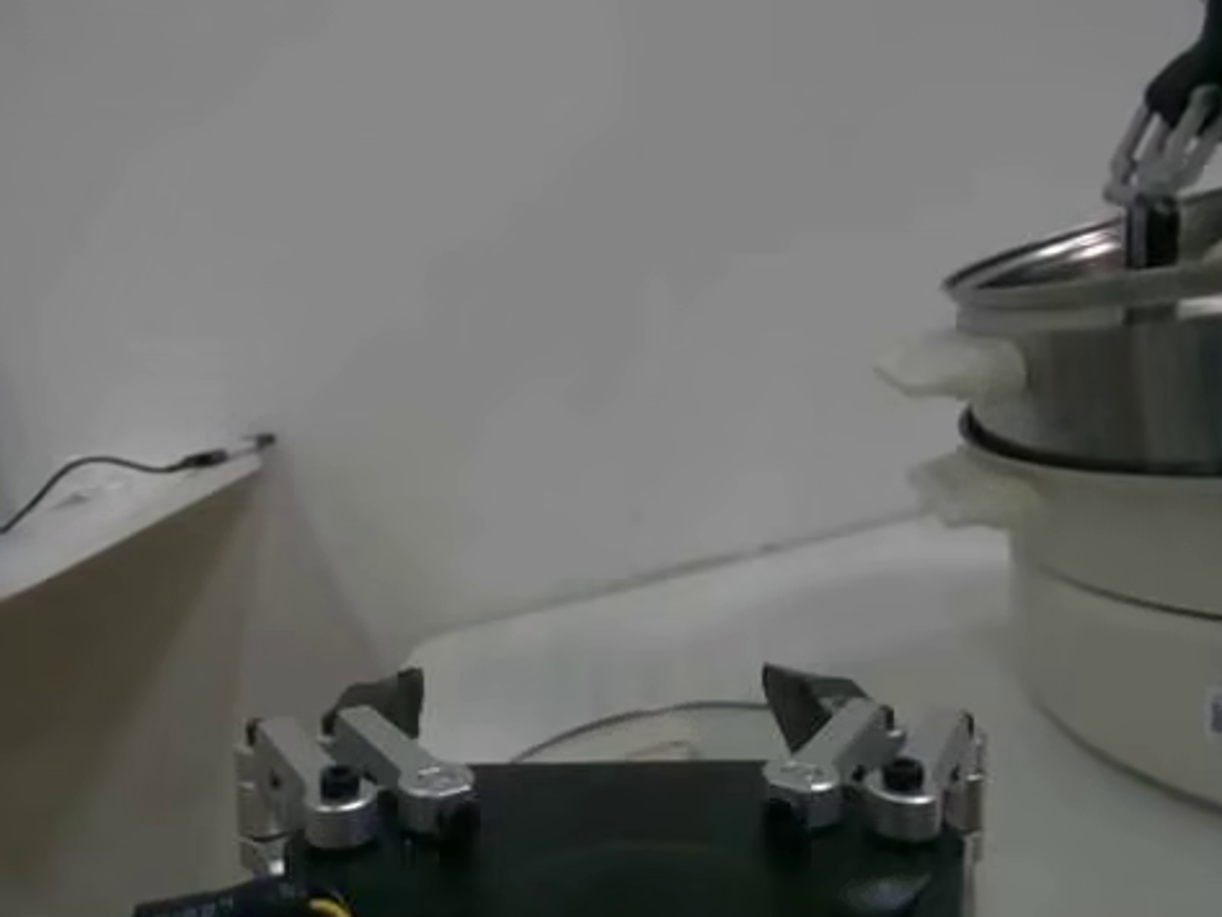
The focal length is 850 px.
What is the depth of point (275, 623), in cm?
81.8
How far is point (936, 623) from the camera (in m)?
0.552
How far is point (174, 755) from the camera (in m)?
0.863
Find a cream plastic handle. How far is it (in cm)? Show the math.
Location: (959, 365)
Edges: (877, 365), (1024, 365)
Size in the image = 1024 − 877 = 147 px
True size ≈ 6.3 cm
Depth = focal length × true size ÷ size in the image = 850 × 6.3 ÷ 147 = 36.4 cm
